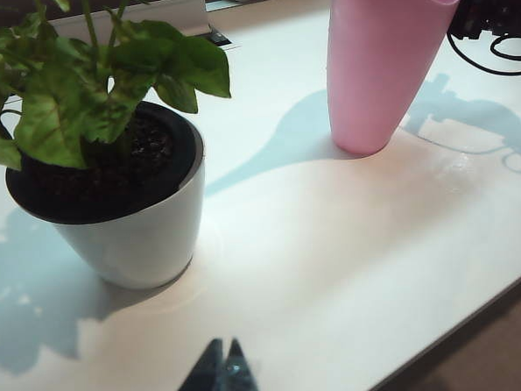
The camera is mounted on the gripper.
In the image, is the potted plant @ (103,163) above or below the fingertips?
above
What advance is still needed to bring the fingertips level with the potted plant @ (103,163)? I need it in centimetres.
about 19.7 cm
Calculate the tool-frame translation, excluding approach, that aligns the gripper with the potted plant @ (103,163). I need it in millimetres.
left 108 mm, down 40 mm
